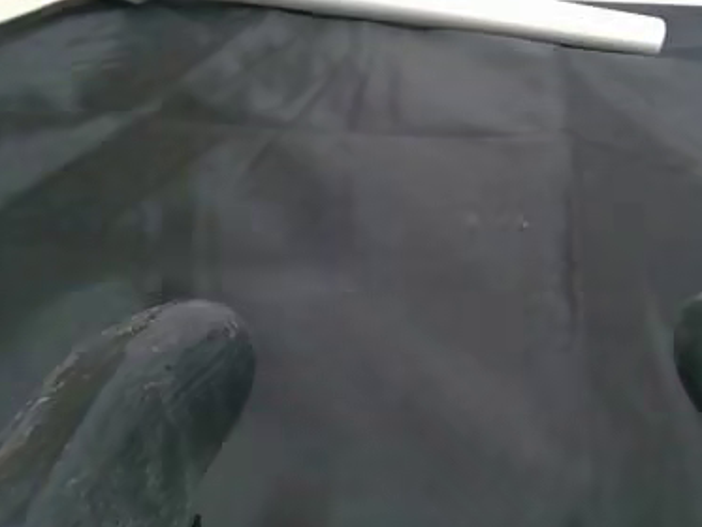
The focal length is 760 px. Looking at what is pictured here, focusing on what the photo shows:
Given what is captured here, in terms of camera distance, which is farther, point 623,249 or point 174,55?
point 174,55

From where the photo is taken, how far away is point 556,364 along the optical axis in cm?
19.5

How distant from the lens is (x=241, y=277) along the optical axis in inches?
8.77

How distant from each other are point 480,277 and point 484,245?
0.058 feet

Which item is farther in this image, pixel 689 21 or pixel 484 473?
pixel 689 21

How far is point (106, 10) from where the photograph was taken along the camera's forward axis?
0.464m

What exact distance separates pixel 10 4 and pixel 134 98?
129 millimetres

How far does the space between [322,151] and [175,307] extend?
205 mm

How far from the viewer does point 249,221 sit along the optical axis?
247mm

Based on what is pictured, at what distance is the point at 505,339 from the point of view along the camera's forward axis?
203 millimetres

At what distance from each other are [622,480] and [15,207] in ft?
0.633

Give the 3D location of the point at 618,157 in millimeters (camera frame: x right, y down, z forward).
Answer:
(108, -43, 300)

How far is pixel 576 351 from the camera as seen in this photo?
0.655ft

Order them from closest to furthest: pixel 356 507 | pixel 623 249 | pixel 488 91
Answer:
pixel 356 507
pixel 623 249
pixel 488 91

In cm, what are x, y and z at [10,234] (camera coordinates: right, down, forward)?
(-10.0, -0.9, 23.2)

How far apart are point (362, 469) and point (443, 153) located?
164mm

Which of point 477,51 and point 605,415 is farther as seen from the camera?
point 477,51

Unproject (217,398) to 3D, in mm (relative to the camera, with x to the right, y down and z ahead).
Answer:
(-16, 16, 94)

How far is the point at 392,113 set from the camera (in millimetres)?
333

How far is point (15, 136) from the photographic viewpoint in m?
0.285

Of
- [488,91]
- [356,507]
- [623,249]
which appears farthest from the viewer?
[488,91]

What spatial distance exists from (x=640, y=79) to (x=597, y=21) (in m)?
0.099

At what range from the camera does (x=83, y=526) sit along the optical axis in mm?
63
